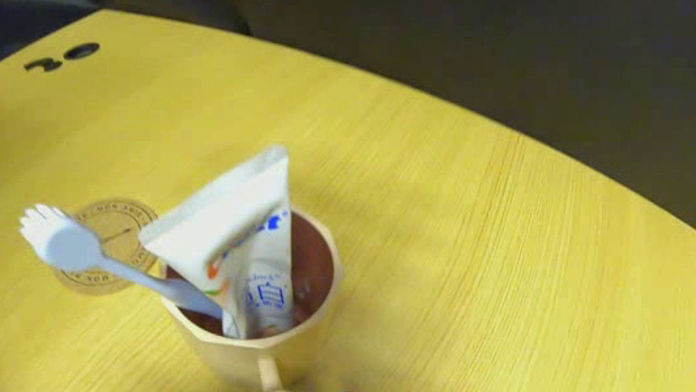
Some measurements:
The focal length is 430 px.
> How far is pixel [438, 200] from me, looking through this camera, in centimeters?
32.4 centimeters, roughly.
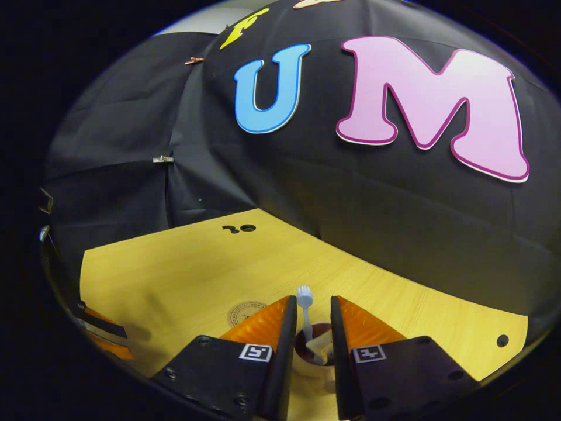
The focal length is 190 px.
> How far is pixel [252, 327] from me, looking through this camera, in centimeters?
9.2 centimeters, roughly.
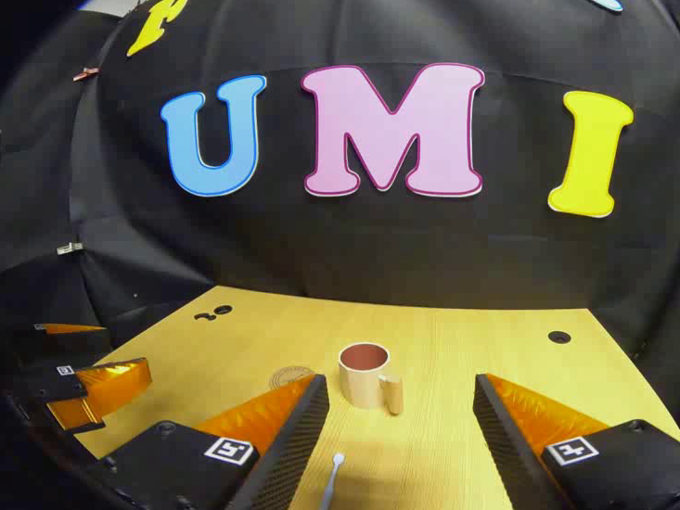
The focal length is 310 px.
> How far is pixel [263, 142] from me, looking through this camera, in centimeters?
60.9 centimeters, roughly.
